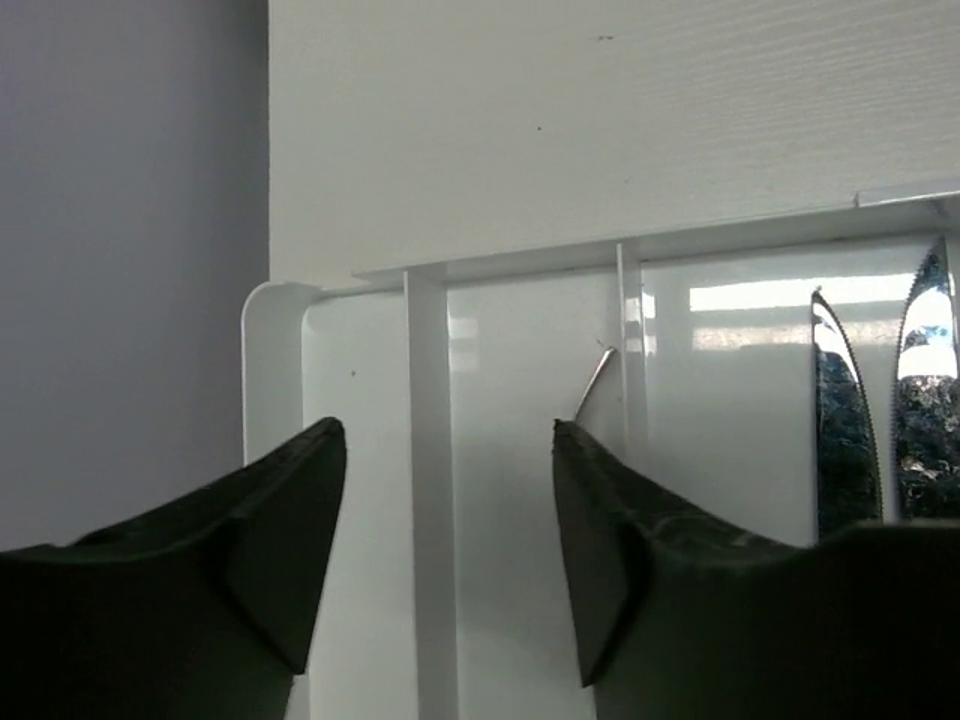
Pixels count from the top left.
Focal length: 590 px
teleop check: sideways distance from claw to the dark patterned knife at (848, 471)?
right 12.4 centimeters
How far should I advance the hand so its fingertips are level with the dark patterned knife at (848, 471)?
about 0.9 centimeters
